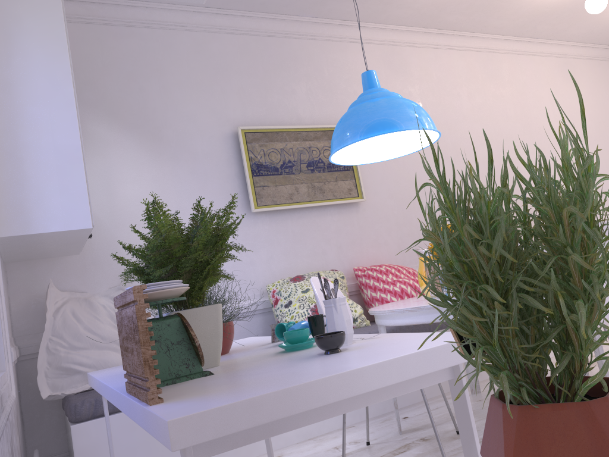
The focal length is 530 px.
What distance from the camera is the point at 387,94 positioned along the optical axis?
2.55m

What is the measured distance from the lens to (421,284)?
8.88 feet

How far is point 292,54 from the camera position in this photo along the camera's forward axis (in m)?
4.19

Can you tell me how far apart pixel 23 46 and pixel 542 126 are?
479cm

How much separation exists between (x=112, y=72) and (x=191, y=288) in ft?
8.28

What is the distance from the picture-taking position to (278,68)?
4.10 m

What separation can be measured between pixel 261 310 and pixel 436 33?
10.1 feet

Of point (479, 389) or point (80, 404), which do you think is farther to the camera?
point (479, 389)

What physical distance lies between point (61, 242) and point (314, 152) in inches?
79.9

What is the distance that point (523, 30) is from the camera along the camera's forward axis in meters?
5.26

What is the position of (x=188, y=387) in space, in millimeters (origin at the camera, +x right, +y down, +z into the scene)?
(-263, 358, 1193)

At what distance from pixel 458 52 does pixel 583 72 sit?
73.4 inches

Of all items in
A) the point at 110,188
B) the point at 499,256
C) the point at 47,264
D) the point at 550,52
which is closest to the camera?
the point at 499,256

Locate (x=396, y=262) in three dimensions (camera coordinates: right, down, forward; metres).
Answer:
(0.75, 0.27, 4.26)

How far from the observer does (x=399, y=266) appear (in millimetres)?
3935

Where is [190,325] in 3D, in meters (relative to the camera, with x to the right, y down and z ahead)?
(-0.29, 0.24, 1.32)

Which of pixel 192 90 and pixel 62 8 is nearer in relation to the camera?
pixel 62 8

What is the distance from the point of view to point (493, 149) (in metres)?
5.02

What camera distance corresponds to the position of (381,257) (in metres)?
4.20

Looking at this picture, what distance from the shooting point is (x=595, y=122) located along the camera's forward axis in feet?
19.1

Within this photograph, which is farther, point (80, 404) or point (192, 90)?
point (192, 90)

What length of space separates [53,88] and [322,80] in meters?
2.33

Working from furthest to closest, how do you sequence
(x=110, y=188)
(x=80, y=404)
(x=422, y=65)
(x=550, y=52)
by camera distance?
(x=550, y=52) → (x=422, y=65) → (x=110, y=188) → (x=80, y=404)
